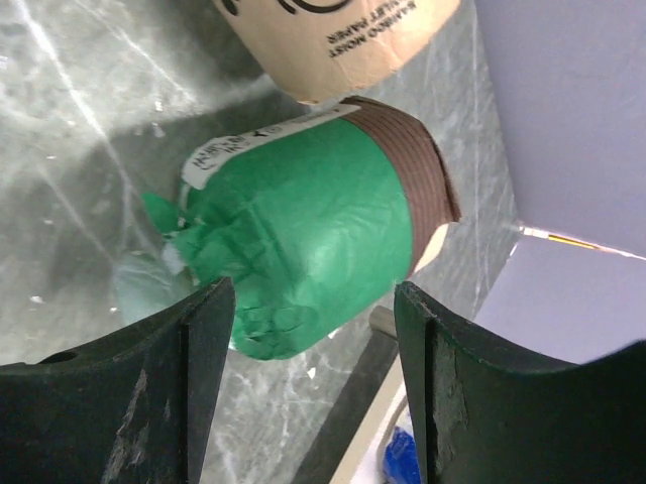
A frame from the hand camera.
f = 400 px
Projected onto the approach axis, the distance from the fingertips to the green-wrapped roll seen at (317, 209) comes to 1.3 in.
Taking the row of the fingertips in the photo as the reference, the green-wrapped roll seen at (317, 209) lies above it.
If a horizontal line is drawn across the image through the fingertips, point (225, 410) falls below it.
